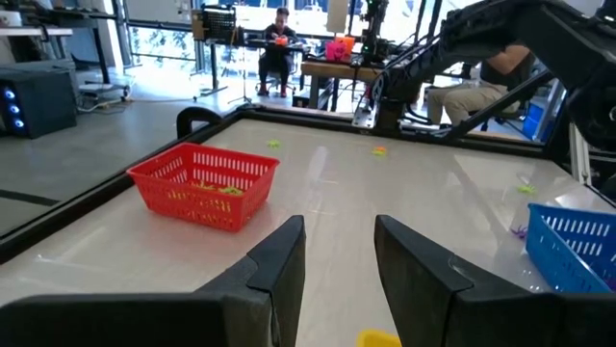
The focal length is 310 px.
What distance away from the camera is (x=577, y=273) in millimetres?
280

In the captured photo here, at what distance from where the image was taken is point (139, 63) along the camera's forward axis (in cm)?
355.2

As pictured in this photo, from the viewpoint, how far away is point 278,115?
0.76 m

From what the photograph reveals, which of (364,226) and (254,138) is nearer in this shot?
(364,226)

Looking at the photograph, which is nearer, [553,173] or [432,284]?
[432,284]

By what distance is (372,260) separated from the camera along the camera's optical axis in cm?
33.7

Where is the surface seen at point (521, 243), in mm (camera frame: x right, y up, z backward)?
(265, -84, -389)

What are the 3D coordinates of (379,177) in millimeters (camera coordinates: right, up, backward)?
(115, -3, -525)

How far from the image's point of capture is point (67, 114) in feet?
7.52

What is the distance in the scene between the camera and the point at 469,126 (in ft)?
2.25

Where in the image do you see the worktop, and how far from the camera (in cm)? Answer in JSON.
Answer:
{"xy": [332, 70], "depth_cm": 175.3}

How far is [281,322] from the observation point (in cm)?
6.6

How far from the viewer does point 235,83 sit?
11.514 ft

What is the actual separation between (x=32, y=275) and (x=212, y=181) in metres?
0.21

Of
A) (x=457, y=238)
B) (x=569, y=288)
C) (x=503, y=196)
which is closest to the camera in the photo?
(x=569, y=288)

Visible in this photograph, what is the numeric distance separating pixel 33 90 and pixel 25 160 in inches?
22.21

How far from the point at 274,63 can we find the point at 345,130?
2792 millimetres

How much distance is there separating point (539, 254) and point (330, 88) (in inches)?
89.77
